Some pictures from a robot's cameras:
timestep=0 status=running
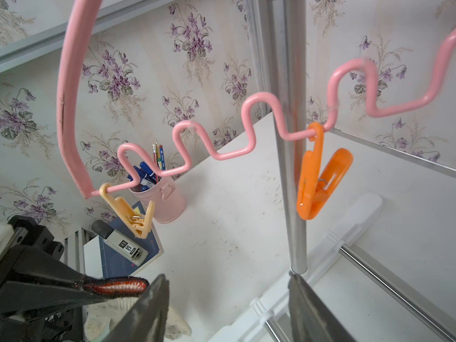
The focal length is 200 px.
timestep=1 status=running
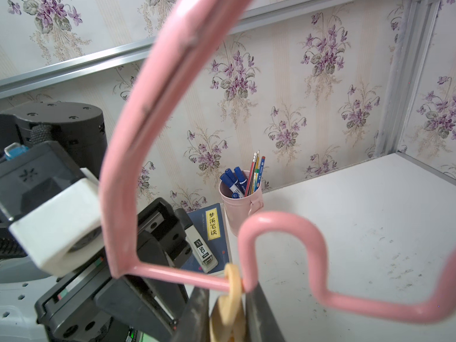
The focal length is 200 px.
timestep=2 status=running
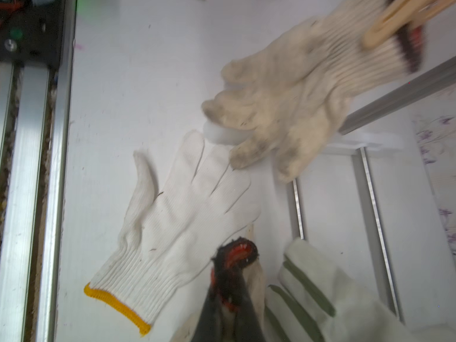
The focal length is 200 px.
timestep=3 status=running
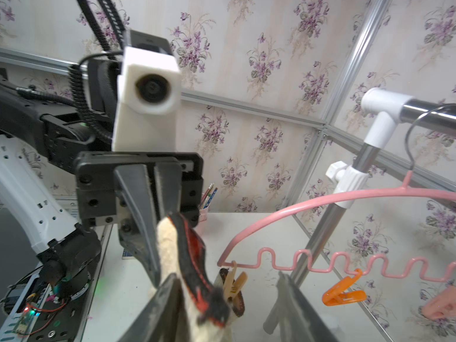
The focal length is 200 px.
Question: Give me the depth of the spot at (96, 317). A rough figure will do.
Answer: 40 centimetres.

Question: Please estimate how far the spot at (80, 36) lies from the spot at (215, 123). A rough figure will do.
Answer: 41 centimetres.

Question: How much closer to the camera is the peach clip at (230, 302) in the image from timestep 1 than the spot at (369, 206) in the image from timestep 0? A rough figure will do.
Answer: 28 centimetres.

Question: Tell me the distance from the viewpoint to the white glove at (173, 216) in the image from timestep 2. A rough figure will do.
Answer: 23 centimetres.

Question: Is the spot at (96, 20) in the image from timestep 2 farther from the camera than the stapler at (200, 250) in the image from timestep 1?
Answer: No.

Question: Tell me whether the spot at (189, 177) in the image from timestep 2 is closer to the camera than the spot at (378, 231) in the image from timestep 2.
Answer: Yes.

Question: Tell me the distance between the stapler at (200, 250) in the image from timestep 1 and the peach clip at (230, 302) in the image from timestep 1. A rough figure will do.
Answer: 34 centimetres.

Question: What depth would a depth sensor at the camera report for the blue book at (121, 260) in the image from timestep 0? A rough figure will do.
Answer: 45 centimetres.

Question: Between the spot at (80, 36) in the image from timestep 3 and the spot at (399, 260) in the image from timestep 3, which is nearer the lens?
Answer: The spot at (80, 36) in the image from timestep 3.

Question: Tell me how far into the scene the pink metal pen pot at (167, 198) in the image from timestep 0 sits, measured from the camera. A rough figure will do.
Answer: 46 centimetres.

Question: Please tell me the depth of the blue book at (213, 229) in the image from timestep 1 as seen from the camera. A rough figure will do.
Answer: 48 centimetres.

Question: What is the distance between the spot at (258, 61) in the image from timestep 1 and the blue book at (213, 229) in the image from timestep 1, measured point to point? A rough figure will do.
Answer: 39 centimetres.

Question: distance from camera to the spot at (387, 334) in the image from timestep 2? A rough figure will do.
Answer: 17 centimetres.

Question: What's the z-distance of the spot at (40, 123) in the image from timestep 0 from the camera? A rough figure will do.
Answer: 43 centimetres.

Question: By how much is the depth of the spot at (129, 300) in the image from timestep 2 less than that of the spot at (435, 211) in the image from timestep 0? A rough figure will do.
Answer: 16 centimetres.

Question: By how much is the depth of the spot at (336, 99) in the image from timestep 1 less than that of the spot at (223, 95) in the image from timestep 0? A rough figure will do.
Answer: 12 centimetres.

